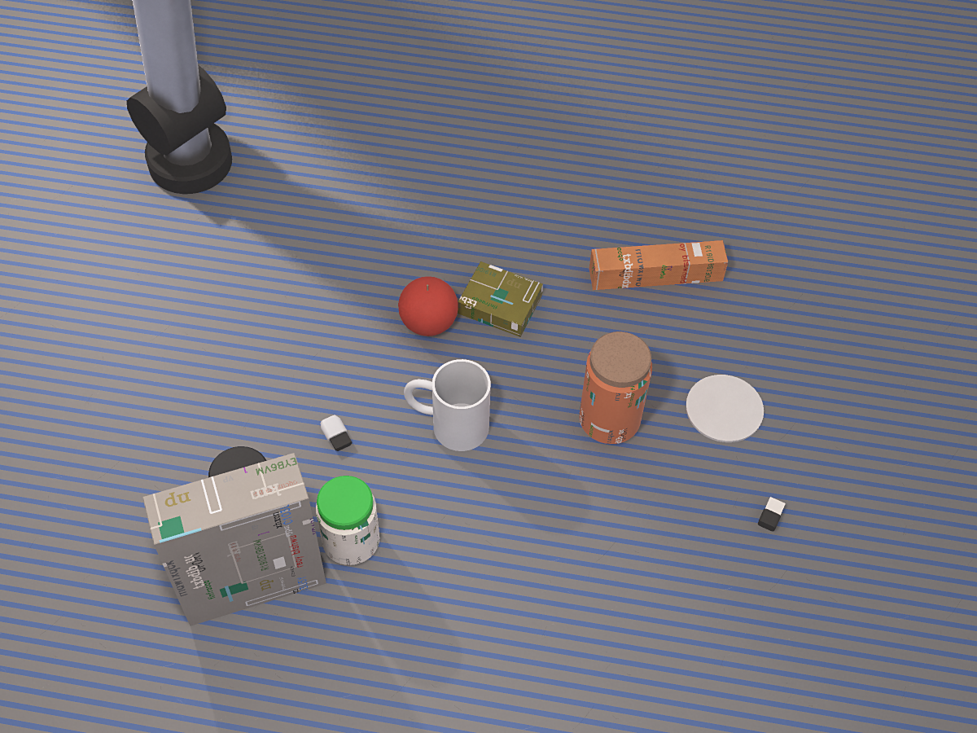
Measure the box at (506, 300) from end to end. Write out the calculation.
Physical span ≈ 9.3 cm
Edges: (467, 286), (533, 311)
Span in pixels = √((533 - 467)² + (311 - 286)²) = 71 px
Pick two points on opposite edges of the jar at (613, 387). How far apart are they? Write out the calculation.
Physical span ≈ 7.4 cm
Edges: (584, 382), (646, 393)
Span in pixels = √((646 - 584)² + (393 - 382)²) = 63 px
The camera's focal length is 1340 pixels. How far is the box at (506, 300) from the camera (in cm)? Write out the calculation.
Depth = focal length × physical span / span in pixels = 1340 × 9.3 / 71 = 175.5 cm
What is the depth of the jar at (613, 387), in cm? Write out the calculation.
Depth = focal length × physical span / span in pixels = 1340 × 7.4 / 63 = 157.4 cm
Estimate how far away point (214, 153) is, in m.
1.850
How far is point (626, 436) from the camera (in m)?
1.639
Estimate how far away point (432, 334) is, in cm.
170.6
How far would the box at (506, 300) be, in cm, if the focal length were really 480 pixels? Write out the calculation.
Depth = focal length × physical span / span in pixels = 480 × 9.3 / 71 = 62.9 cm
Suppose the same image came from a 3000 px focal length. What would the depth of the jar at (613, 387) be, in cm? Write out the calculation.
Depth = focal length × physical span / span in pixels = 3000 × 7.4 / 63 = 352.4 cm
